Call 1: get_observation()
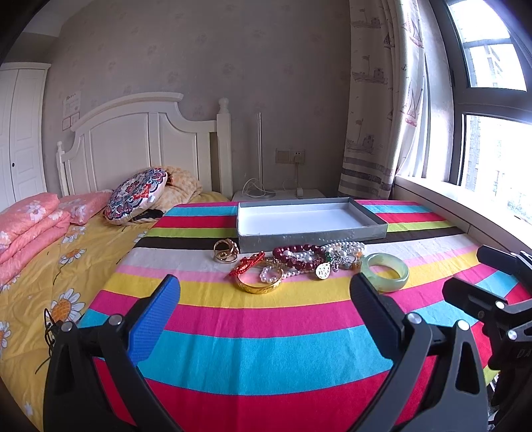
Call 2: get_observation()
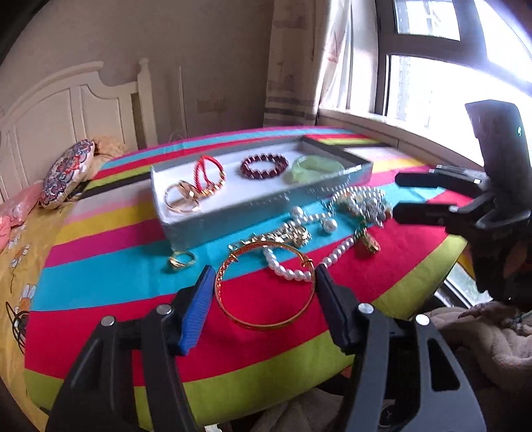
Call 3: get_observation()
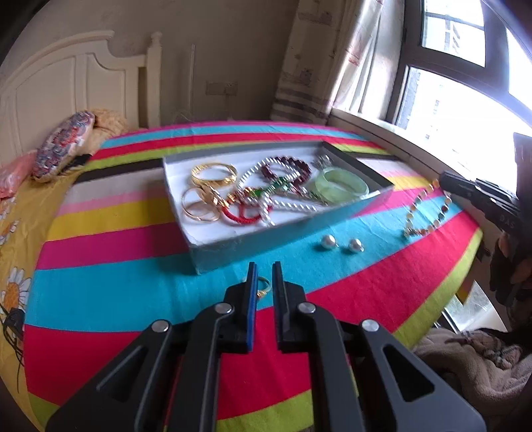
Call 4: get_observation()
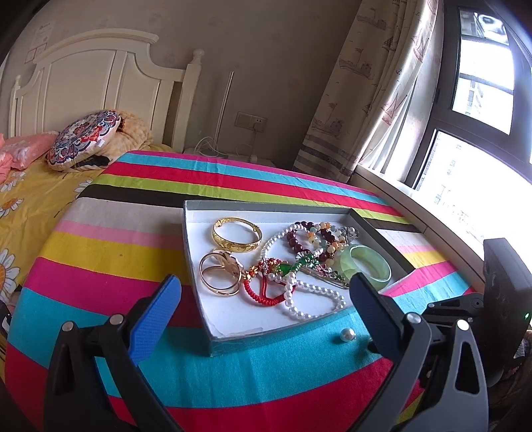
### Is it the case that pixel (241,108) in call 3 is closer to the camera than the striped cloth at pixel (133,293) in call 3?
No

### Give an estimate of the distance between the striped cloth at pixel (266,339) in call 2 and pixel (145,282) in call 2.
10.5 cm

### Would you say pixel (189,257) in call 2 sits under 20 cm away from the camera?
Yes

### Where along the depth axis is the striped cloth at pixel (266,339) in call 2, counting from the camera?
11.1 cm

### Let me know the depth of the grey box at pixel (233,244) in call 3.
14.9 cm

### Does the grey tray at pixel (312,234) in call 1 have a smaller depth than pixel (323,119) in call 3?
Yes

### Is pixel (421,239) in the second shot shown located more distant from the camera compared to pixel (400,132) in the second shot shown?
No

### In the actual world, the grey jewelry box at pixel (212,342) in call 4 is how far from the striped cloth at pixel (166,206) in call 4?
21.2 cm

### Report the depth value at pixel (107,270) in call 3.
13.5 cm

